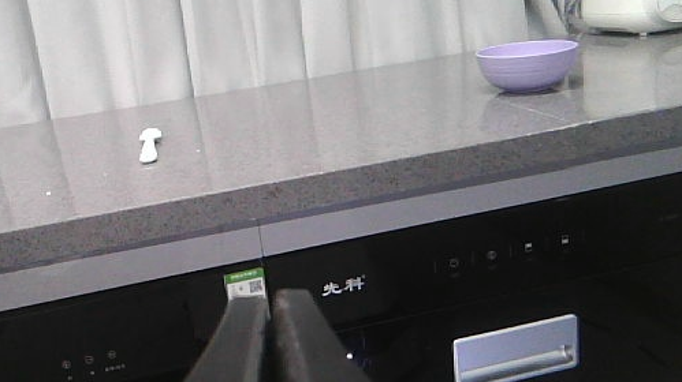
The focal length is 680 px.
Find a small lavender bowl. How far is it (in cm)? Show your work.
Location: (533, 66)
Edges: (481, 71), (572, 62)
Apparent span = √((572 - 481)² + (71 - 62)²) = 91 px
Physical span ≈ 11.6 cm
Depth = focal length · physical span / apparent span = 680 · 11.6 / 91 = 86.7 cm
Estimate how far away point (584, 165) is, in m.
0.753
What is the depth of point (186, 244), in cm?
70.1
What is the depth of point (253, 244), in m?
0.714
